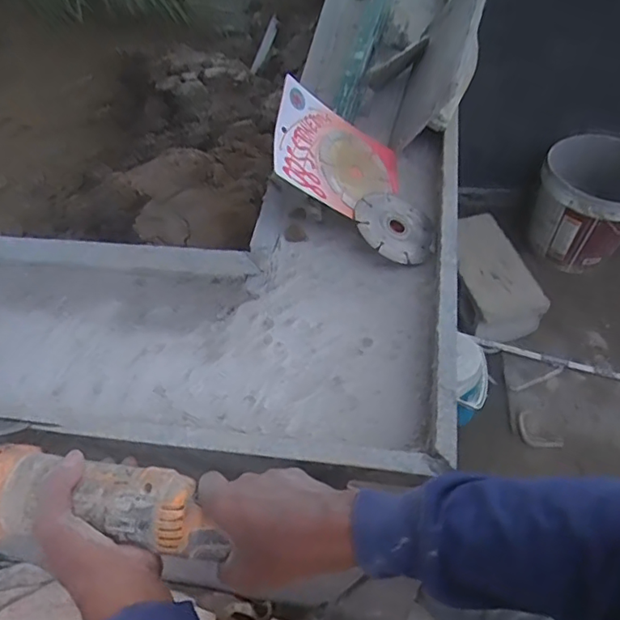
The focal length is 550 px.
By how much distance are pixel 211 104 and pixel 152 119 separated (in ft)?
0.310

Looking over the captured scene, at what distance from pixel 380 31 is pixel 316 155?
30.6 centimetres

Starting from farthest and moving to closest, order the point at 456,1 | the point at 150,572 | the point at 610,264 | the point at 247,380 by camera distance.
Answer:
the point at 610,264
the point at 456,1
the point at 247,380
the point at 150,572

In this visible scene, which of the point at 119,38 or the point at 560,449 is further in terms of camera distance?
the point at 560,449

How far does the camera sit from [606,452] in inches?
52.49

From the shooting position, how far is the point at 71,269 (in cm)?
62.7

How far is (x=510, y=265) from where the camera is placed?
1492mm

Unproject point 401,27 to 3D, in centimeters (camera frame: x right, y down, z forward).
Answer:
(12.6, -39.0, 76.2)

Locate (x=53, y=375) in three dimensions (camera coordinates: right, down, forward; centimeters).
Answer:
(-26.1, 6.6, 55.9)

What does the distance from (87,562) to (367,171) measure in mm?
476

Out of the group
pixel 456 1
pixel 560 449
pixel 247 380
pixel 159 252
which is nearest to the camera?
pixel 247 380

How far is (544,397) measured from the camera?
1.422m

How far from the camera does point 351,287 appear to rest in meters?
0.589

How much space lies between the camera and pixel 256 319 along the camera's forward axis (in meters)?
0.582

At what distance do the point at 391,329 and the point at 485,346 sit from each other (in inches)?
40.72

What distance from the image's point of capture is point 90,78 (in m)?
0.834

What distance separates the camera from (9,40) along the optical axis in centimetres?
78.5

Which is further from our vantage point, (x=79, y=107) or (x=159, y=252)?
(x=79, y=107)

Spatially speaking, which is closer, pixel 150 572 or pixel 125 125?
pixel 150 572

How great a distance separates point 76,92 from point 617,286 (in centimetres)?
147.2

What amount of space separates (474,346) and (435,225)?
836 mm

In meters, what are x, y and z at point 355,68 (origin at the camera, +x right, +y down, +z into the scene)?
(0.058, -0.306, 0.697)

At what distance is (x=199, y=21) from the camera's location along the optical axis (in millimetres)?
1067
